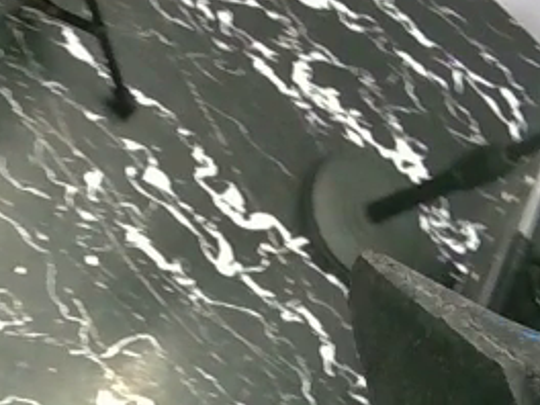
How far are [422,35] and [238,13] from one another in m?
0.201

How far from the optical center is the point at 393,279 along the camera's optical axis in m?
0.134

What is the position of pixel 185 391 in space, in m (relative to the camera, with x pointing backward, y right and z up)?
(-0.523, -0.056, -0.122)

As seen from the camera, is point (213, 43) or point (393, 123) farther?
point (393, 123)

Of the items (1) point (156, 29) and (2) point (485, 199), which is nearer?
(1) point (156, 29)

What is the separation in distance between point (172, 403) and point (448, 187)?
0.780 ft

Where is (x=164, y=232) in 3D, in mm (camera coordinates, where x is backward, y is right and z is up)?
(-550, -73, -20)

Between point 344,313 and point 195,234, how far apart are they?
0.133 metres

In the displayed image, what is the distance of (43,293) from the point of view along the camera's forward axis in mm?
487

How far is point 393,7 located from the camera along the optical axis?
2.489 ft

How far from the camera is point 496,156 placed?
53.7 cm

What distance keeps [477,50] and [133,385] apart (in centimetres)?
48.8

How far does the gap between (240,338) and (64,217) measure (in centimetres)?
14.8

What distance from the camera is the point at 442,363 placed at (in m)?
0.114

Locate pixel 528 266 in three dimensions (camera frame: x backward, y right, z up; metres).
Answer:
(-0.736, 0.217, -0.054)

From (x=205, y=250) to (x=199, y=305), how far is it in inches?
1.57

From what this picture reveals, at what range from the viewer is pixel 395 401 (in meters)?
0.132

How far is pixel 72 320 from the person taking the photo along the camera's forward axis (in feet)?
1.617

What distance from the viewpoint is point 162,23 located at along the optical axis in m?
0.604

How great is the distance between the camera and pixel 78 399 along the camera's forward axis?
0.480 metres

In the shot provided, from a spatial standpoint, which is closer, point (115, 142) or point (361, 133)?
point (115, 142)

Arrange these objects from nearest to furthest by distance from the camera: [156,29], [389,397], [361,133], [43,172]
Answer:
[389,397]
[43,172]
[156,29]
[361,133]

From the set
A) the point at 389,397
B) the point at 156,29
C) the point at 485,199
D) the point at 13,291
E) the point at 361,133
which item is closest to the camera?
the point at 389,397
